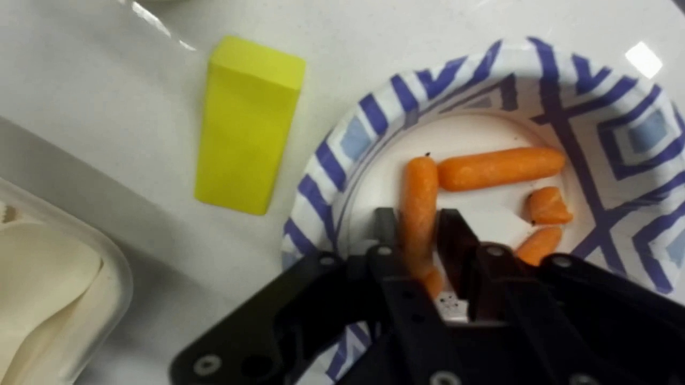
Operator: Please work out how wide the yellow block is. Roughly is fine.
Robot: 3 cm
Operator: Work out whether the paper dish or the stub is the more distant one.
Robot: The stub
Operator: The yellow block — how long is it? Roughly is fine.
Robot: 6 cm
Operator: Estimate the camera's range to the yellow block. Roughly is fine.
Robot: 14 cm
